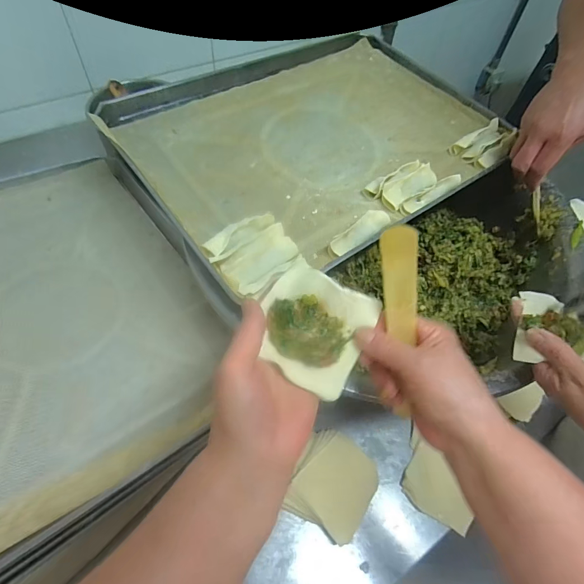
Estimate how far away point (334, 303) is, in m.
0.30
